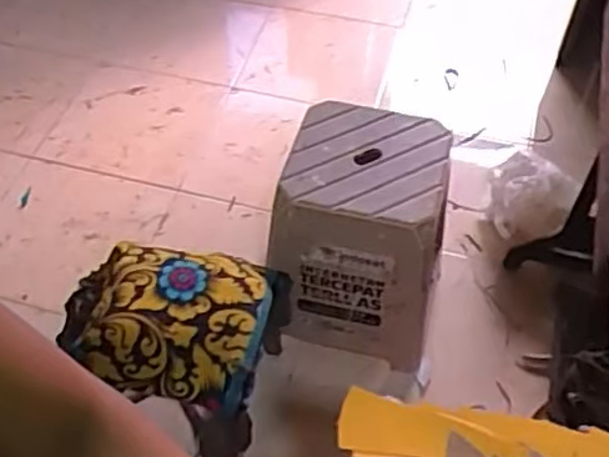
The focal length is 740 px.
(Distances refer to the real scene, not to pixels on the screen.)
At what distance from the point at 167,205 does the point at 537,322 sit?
0.904m

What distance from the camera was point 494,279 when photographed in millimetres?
1725

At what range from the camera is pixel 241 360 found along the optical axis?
1.112 m

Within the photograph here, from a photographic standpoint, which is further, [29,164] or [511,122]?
[511,122]

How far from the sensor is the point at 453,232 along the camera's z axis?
1.808 m

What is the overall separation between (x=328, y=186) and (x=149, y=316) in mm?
383

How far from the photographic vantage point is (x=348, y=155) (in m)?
1.333

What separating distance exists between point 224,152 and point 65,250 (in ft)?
1.620

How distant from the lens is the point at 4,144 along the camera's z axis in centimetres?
194.3

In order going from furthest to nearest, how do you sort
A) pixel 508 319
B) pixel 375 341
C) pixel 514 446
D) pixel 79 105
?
pixel 79 105, pixel 508 319, pixel 375 341, pixel 514 446

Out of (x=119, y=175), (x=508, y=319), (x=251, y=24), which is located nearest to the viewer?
(x=508, y=319)

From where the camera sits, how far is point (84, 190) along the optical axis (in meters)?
1.850

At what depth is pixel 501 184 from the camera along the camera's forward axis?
1699 mm

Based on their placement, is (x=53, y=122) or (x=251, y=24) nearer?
(x=53, y=122)

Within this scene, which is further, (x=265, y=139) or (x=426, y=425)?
(x=265, y=139)

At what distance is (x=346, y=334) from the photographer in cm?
147.3

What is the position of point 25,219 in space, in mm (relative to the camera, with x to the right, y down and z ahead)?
(-686, -23, 1772)

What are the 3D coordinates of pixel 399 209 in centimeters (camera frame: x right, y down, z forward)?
(16.0, -3.3, 124.8)

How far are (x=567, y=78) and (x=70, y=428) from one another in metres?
2.085

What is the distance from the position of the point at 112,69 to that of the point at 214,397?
136.4 cm

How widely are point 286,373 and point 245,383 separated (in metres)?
0.414

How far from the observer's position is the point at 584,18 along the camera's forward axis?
2.154 m

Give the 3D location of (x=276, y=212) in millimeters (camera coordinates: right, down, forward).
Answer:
(-50, -27, 1291)
